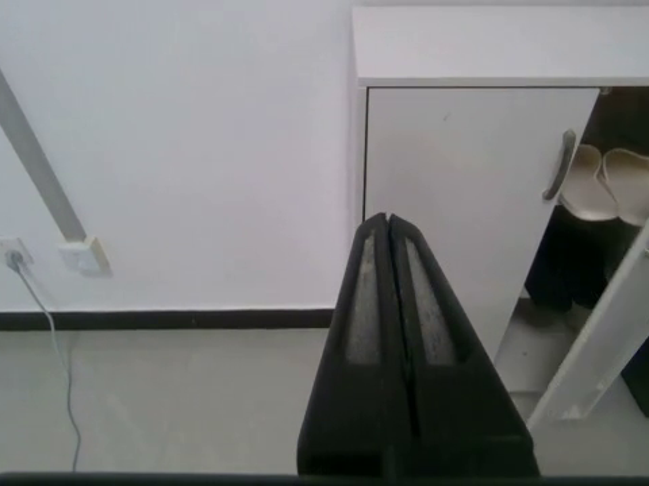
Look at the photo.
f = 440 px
How far back from the cabinet at (x=556, y=39) is the spot at pixel (x=287, y=335) along the optical axis? Reply in plain English. -> 58.7 centimeters.
Is the gap between the camera and the spot at pixel (x=41, y=340) smaller than 80 centimeters? Write 1 for yes and 0 for no. -> 0
Please compare the spot at pixel (x=363, y=145) and the spot at pixel (x=200, y=398) and say which is nearer to the camera. Reply in plain English. -> Should be the spot at pixel (x=363, y=145).
